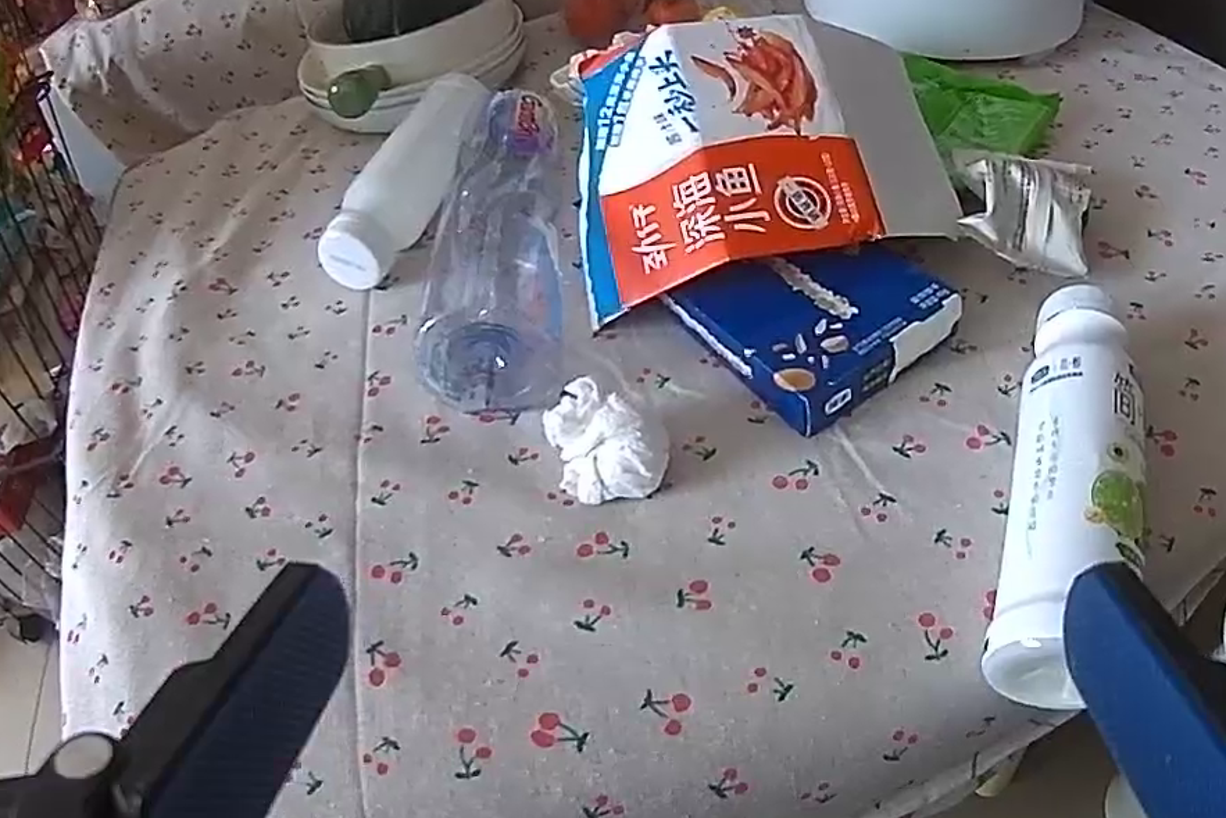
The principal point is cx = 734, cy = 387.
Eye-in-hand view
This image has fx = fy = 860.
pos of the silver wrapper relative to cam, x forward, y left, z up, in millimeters 378, -151, 54
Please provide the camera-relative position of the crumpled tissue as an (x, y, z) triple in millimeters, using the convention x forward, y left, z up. 302, 34, -39
